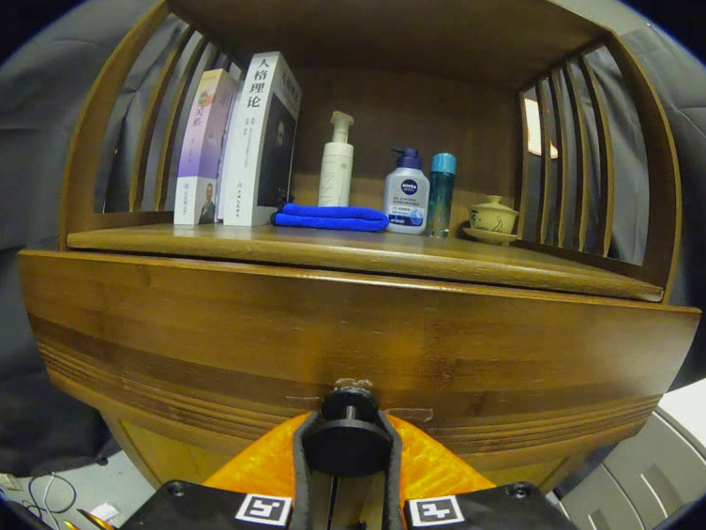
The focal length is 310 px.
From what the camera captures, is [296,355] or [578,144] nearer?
[296,355]

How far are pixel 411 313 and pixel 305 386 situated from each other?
0.219 ft

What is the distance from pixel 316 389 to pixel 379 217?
265 mm

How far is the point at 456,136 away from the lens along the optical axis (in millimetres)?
481

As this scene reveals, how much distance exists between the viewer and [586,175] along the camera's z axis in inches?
11.23

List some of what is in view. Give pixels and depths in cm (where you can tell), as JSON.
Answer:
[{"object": "countertop", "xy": [310, 249]}, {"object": "round black drawer knob", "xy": [347, 434], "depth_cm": 10.0}]

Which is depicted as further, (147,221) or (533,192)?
(533,192)

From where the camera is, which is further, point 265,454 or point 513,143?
point 513,143

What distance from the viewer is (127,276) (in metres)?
0.132

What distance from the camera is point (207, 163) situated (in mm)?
316

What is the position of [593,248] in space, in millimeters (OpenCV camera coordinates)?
(280, -32, 279)

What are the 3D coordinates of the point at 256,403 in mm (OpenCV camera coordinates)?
(-52, 83, 142)

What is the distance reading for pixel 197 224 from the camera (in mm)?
311

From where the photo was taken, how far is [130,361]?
142mm

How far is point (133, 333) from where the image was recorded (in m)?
0.138

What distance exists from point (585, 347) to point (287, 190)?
16.59 inches

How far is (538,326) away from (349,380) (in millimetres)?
99

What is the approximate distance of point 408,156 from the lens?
0.391m
